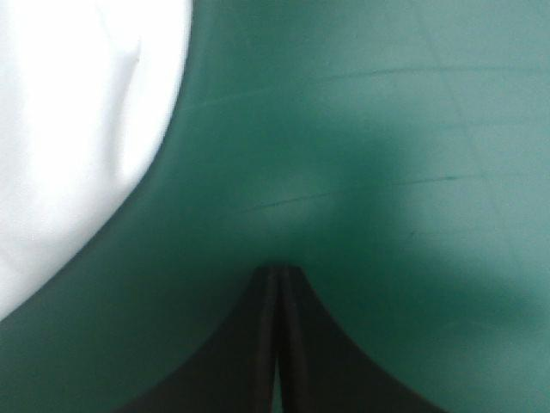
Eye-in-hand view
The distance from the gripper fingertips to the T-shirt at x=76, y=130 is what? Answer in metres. 0.073
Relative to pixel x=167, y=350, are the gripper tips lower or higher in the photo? higher
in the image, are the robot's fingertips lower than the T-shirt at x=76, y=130 yes
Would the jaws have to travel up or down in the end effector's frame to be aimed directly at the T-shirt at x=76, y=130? up
